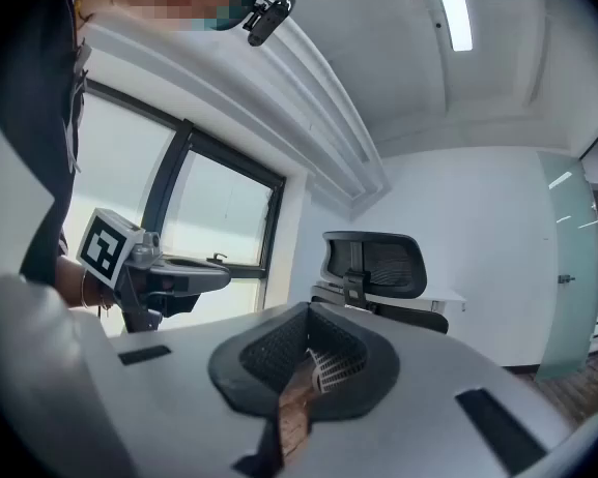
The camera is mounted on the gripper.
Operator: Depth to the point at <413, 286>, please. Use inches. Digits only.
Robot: 13.3
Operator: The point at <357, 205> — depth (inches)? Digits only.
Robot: 76.9
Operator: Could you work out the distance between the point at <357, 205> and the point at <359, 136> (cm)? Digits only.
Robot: 107.6
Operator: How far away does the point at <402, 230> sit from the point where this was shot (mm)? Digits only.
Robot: 1522
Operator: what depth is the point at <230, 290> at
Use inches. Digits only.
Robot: 46.5
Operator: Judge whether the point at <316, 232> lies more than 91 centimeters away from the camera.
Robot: yes
